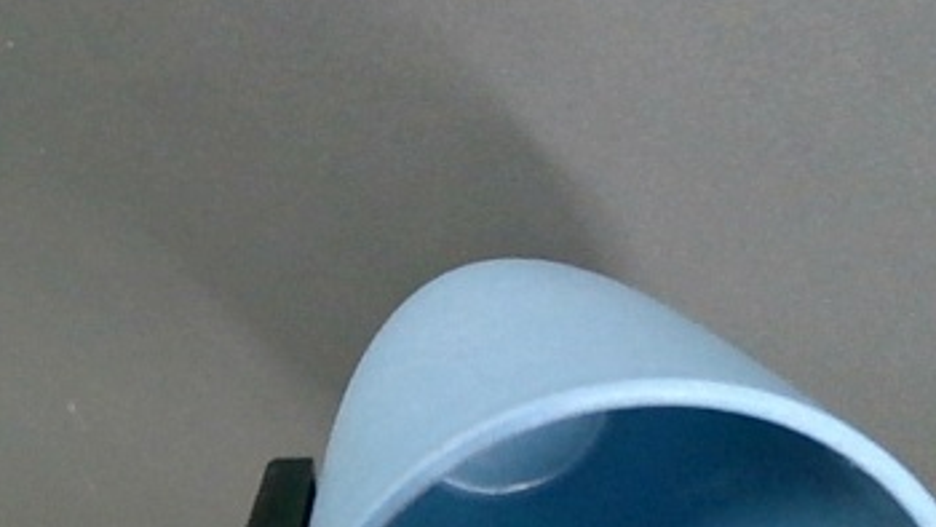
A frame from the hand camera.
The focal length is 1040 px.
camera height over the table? 21.1 cm
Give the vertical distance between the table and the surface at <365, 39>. 0.0 cm
